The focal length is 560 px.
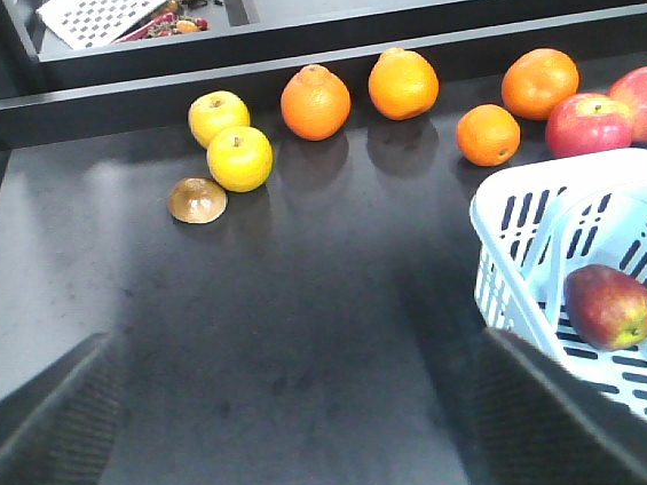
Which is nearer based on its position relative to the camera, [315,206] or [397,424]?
[397,424]

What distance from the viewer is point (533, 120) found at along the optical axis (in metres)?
0.772

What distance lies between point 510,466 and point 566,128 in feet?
2.077

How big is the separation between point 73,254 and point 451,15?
0.648m

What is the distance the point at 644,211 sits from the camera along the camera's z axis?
1.779ft

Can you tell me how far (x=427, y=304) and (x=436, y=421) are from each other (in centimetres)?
12.4

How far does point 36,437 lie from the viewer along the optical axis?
8.4cm

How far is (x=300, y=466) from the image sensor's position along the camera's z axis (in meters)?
0.496

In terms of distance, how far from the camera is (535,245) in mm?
567

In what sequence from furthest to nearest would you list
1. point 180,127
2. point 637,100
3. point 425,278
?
point 180,127, point 637,100, point 425,278

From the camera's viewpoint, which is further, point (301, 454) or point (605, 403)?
point (301, 454)

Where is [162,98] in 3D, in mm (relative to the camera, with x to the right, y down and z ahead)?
(-224, -200, 774)

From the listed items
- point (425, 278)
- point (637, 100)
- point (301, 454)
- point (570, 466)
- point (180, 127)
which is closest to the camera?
point (570, 466)

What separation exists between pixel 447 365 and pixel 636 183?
238 millimetres

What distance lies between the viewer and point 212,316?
59.5 centimetres

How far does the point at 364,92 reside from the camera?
82.7 cm

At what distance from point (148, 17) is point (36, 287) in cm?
54.9

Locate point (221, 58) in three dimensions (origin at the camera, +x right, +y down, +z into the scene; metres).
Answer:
(-0.155, -0.280, 0.850)

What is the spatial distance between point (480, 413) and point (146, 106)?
0.745 m

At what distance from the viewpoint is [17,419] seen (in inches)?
3.33

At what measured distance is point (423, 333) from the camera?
0.577 meters

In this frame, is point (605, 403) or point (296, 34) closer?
point (605, 403)

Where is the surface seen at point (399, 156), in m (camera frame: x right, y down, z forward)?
(0.099, -0.114, 0.747)
